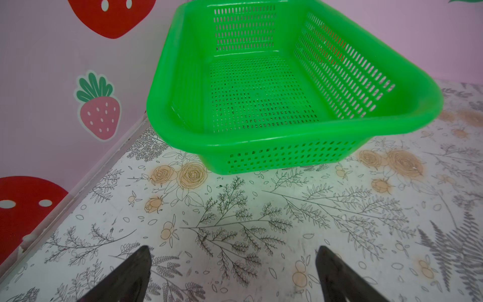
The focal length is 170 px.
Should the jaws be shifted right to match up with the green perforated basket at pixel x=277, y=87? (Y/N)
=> Y
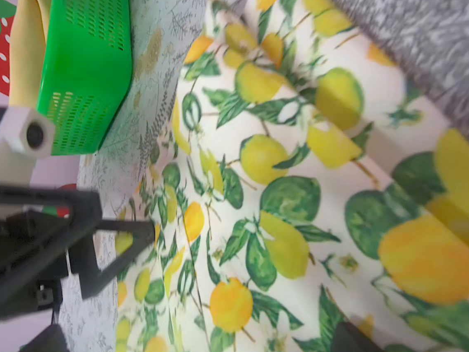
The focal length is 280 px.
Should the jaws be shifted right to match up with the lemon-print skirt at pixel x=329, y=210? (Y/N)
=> Y
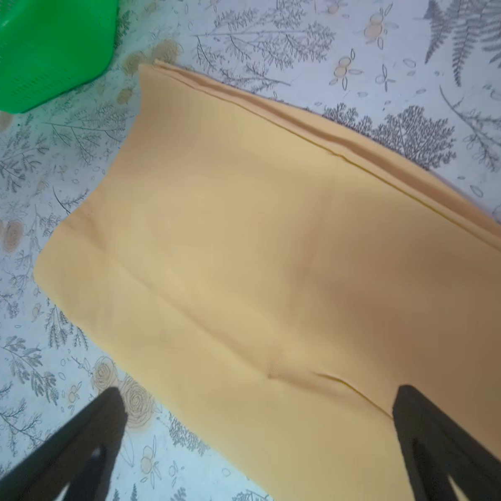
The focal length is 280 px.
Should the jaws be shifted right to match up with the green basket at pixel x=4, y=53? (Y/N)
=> N
